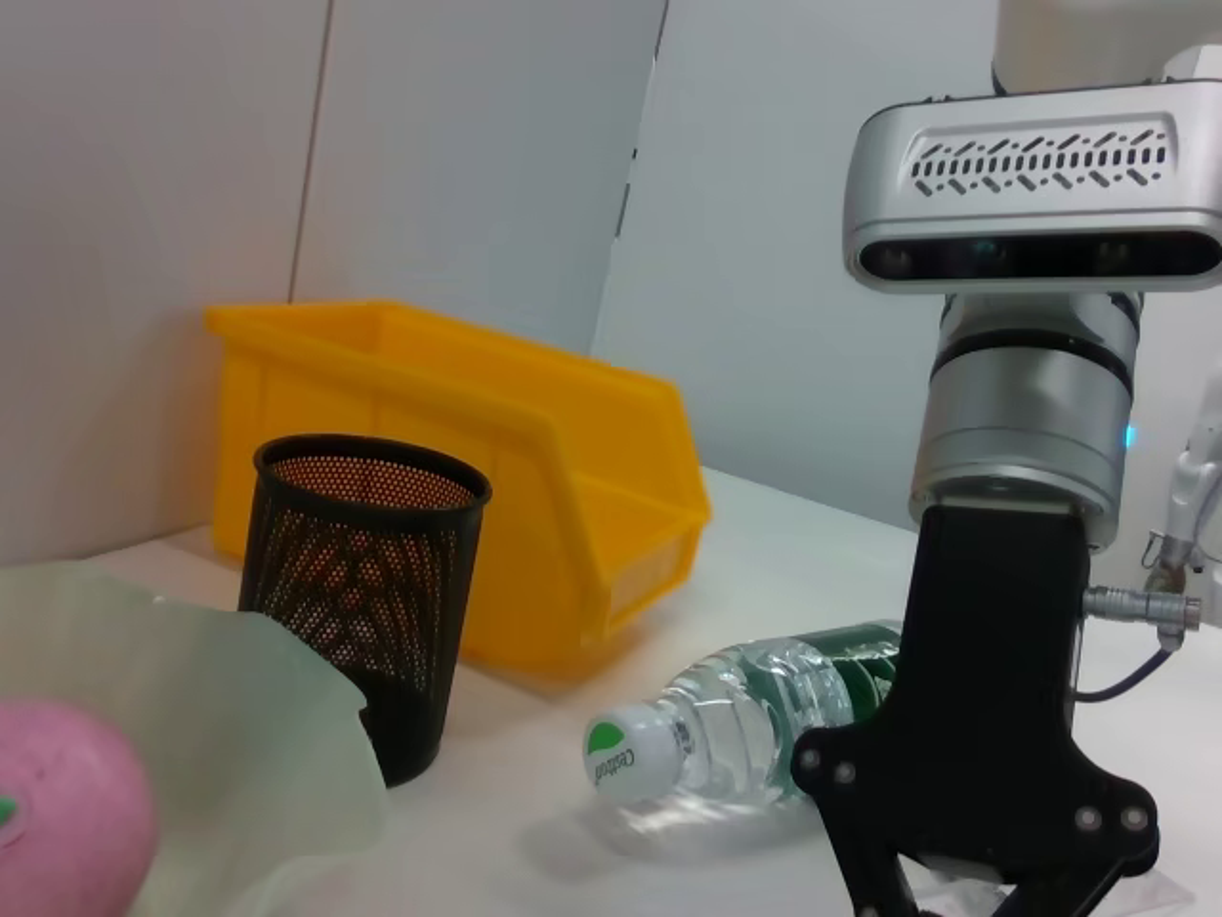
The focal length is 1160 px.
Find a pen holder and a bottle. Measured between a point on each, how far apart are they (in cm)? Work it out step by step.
Pen holder: at (363, 572), depth: about 37.7 cm
Bottle: at (743, 713), depth: about 41.4 cm
Difference across the image: about 13.9 cm
Depth difference = 41.4 - 37.7 = 3.7 cm
Distance = sqrt(difference across the image^2 + depth difference^2) = sqrt(13.9^2 + 3.7^2) = 14.4 cm
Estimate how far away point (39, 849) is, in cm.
27.6
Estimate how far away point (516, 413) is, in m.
0.470
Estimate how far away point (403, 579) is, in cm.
38.3
